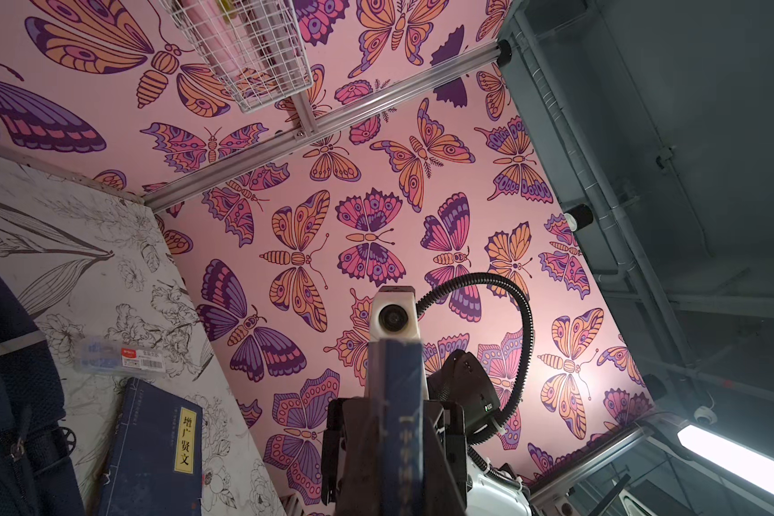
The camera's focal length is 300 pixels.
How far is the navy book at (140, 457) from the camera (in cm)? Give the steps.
Physical size ≈ 12.7 cm
Edge pixels: (108, 457), (201, 457)
Size in the image = 201 − 108 = 93 px
Depth = focal length × physical size / size in the image = 300 × 12.7 / 93 = 41.0 cm
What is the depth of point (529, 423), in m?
0.80
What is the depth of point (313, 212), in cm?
76.4
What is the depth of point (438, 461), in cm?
7.4
